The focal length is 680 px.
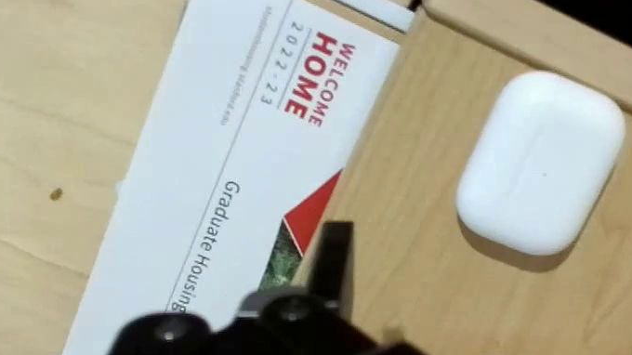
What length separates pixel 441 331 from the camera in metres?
0.259

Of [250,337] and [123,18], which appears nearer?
[250,337]

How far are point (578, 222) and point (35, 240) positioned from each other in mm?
229

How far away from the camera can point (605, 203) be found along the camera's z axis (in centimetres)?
23.7

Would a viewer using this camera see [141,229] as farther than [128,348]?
Yes

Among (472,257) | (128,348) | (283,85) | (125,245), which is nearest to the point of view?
(128,348)

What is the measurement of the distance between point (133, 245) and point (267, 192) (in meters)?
0.064

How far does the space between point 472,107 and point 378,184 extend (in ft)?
0.145

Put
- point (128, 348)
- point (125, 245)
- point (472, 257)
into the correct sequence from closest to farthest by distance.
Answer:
point (128, 348)
point (472, 257)
point (125, 245)

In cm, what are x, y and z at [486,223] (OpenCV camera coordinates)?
(6.0, 1.6, 23.6)

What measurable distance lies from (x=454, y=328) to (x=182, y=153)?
0.432 ft

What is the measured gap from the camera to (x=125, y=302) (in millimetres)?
318

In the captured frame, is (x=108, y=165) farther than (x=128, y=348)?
Yes

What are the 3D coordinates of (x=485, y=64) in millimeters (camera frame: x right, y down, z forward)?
(59, -39, 231)

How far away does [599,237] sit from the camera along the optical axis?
0.789 feet

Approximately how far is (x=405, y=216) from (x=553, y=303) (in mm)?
66

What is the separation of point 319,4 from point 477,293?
129 millimetres

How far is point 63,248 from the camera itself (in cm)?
31.7

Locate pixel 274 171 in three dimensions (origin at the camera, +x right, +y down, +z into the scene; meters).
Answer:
(-0.016, -0.003, 0.288)

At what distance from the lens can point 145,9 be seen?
283 mm

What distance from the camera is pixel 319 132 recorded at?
28.0 centimetres

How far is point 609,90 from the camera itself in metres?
0.225

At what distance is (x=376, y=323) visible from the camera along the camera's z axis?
26.3 centimetres
